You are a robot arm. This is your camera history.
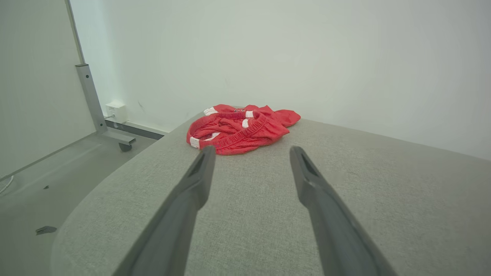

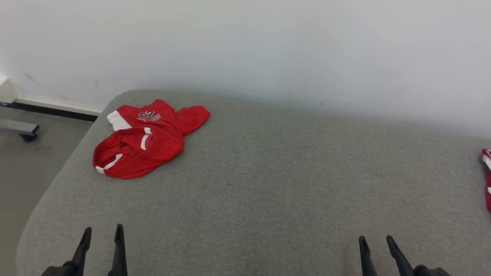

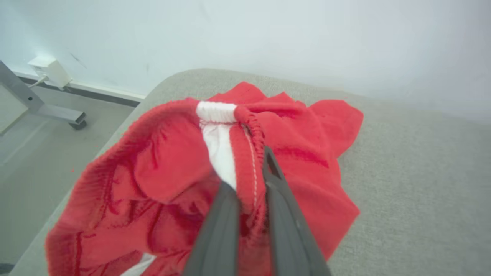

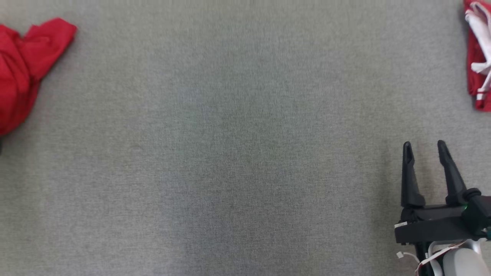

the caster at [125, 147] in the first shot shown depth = 87.7cm
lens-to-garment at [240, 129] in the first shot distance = 36.8cm
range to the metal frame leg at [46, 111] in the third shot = 59.5cm
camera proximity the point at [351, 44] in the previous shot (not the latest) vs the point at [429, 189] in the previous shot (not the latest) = The point at [429, 189] in the previous shot (not the latest)
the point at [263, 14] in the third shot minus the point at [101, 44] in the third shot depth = -14.7cm
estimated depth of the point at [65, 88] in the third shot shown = 70.1cm
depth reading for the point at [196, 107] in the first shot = 83.3cm
